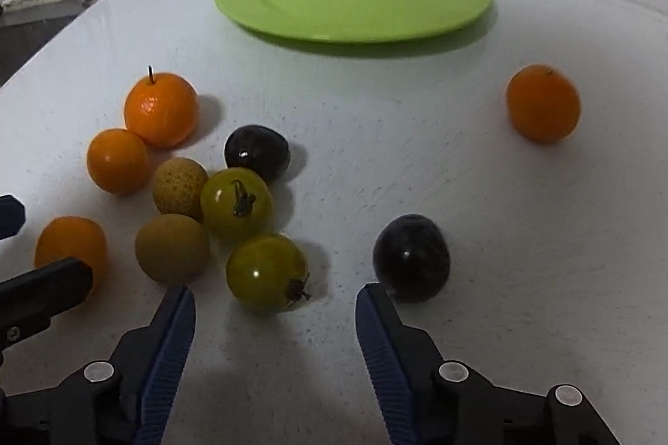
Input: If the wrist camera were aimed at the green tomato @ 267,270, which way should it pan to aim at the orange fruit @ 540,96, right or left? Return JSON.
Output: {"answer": "right"}
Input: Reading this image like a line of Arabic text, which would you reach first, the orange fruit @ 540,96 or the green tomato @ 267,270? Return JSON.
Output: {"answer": "the orange fruit"}
